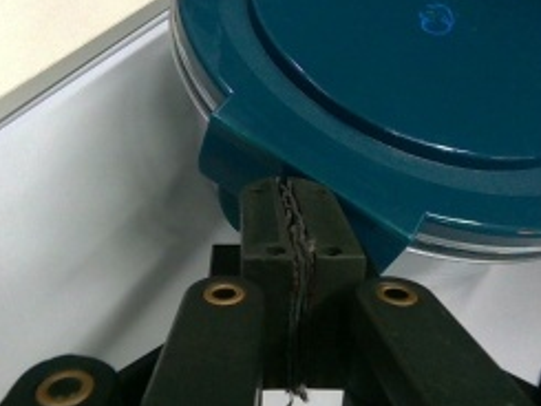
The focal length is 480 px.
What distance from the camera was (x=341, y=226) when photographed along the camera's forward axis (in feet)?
0.262

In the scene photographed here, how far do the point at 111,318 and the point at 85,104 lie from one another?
3.45 inches

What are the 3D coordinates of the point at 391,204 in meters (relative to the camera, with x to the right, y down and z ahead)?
(0.022, 0.000, 0.090)

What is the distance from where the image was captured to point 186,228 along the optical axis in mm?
163

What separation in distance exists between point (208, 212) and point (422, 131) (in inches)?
3.52

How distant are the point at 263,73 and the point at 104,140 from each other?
0.096 meters

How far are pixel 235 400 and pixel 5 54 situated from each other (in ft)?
0.563

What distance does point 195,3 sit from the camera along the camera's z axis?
10.9 centimetres

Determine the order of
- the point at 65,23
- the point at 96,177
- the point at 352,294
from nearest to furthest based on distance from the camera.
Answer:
the point at 352,294 < the point at 96,177 < the point at 65,23

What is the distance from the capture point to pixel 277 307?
7.6 centimetres

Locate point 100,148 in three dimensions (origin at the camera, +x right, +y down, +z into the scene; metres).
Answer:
(-0.063, -0.020, 0.173)

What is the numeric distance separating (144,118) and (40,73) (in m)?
0.041

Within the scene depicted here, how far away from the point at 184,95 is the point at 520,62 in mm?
123

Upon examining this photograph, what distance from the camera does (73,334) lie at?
13.6 cm

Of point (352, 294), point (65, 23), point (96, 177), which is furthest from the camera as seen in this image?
point (65, 23)

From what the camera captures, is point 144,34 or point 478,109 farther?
point 144,34

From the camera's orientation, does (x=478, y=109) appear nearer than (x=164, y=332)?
Yes

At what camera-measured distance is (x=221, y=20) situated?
0.353ft

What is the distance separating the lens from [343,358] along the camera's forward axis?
3.10 inches

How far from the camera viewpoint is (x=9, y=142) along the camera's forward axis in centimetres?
16.5

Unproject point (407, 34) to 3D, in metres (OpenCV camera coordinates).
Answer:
(0.034, -0.042, 0.121)

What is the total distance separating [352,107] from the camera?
0.098 meters

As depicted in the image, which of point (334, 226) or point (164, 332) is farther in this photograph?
point (164, 332)
